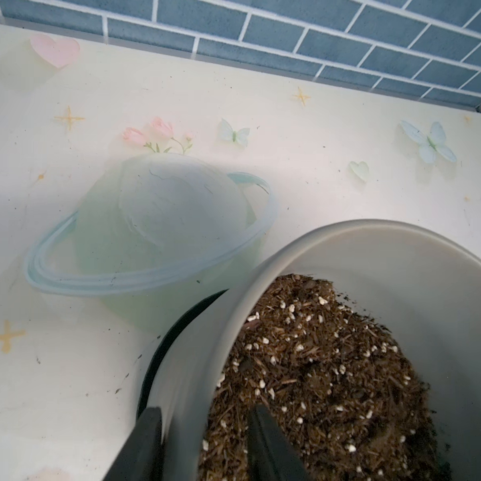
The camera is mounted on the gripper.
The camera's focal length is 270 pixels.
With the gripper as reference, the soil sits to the right.
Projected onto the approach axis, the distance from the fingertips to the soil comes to 54 mm.
